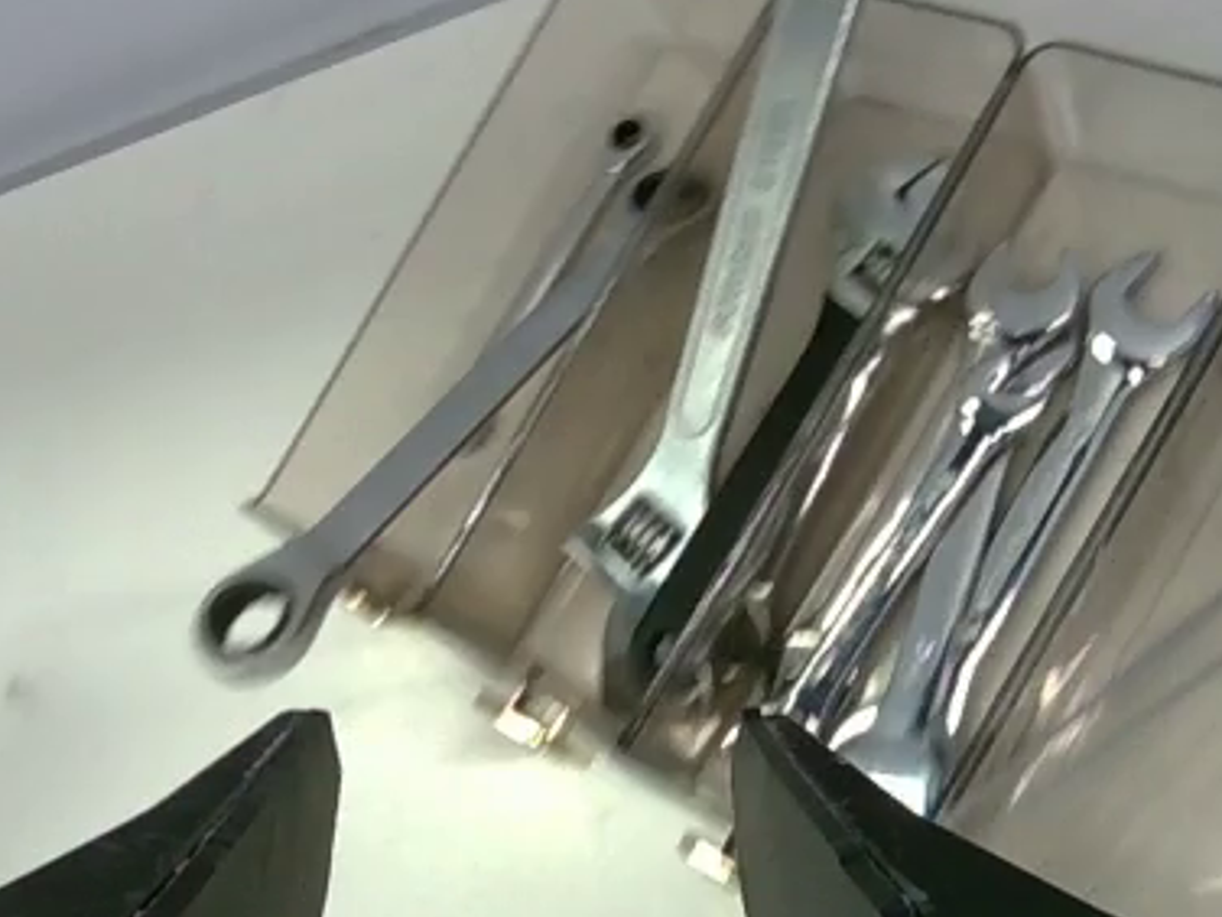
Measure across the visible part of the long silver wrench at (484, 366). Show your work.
Physical size ~ 21.8 cm
Endpoints: (217, 669), (650, 180)
Apparent size = sqrt((650 - 217)**2 + (669 - 180)**2) = 653 px
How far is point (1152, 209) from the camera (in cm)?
37.3
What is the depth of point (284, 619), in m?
0.376
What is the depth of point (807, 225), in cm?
41.2
